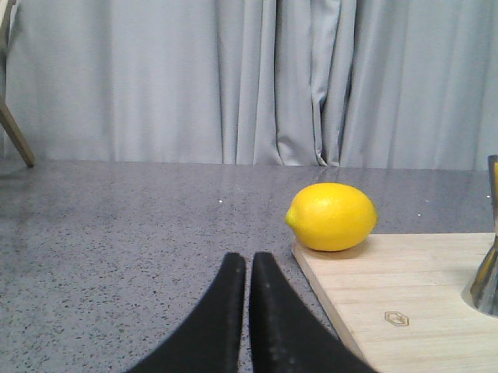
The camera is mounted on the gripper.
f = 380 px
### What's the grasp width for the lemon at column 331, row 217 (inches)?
About 3.5 in.

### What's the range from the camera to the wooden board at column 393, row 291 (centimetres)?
About 31.6 cm.

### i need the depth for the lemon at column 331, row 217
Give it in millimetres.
About 343 mm.

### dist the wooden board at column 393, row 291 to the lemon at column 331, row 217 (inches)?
About 3.1 in.

